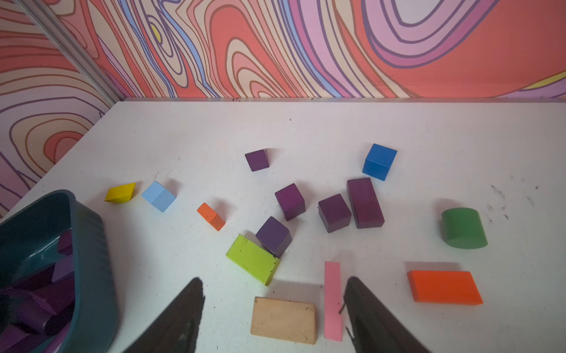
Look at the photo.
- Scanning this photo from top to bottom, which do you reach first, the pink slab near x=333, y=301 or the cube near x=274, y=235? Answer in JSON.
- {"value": "the cube"}
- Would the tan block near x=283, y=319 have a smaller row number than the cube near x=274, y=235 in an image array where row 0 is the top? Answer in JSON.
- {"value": "no"}
